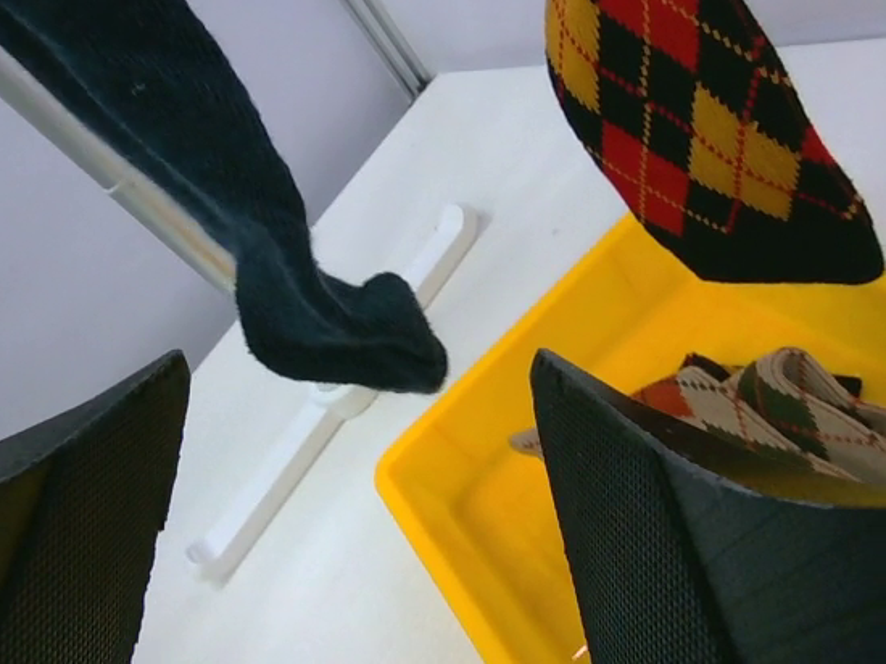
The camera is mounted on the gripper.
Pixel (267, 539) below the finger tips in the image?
yes

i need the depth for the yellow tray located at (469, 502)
39.4 centimetres

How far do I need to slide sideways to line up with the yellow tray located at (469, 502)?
right 6.6 centimetres

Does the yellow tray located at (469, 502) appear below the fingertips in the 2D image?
yes

